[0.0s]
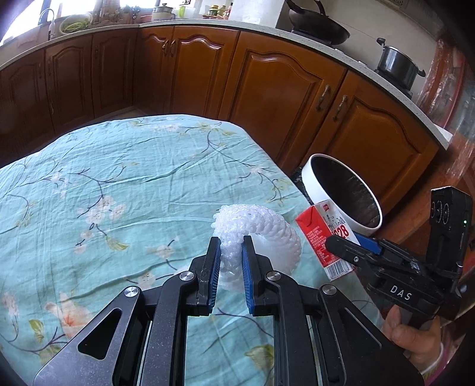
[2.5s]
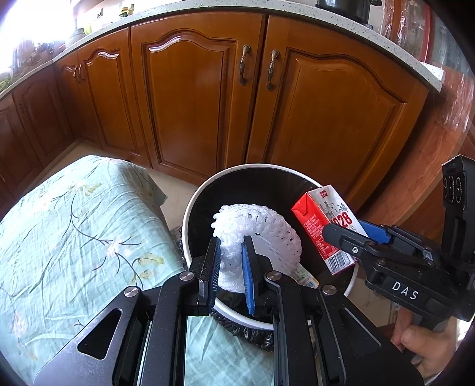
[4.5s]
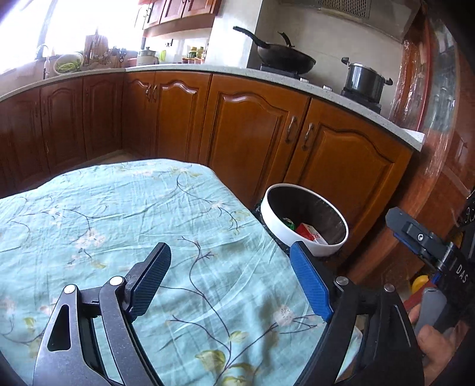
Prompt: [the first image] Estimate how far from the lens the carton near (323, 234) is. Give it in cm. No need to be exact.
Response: ~17 centimetres.

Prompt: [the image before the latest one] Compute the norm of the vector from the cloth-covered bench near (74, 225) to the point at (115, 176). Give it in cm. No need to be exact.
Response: ~10 centimetres.

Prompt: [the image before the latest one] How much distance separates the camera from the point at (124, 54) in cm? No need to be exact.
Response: ~43 centimetres.

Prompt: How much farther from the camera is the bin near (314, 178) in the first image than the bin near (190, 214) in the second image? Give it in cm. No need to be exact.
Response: 10 centimetres.

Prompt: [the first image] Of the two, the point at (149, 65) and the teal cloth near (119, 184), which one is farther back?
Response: The point at (149, 65).

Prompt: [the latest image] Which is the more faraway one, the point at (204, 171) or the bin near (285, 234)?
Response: The point at (204, 171).

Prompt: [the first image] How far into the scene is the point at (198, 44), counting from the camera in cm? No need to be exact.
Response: ~67 centimetres.

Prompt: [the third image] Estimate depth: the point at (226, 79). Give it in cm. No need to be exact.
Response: ~68 centimetres.

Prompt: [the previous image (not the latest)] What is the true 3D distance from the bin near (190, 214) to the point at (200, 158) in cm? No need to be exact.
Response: ~53 centimetres.

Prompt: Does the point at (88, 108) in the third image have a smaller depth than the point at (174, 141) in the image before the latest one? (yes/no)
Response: No.

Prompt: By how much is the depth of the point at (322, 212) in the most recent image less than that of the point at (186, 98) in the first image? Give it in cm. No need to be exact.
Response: 49 centimetres.

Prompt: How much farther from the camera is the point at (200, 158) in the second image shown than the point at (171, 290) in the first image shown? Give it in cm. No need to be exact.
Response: 62 centimetres.

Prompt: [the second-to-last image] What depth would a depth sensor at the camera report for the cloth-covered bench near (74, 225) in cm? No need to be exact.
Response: ~18 centimetres.

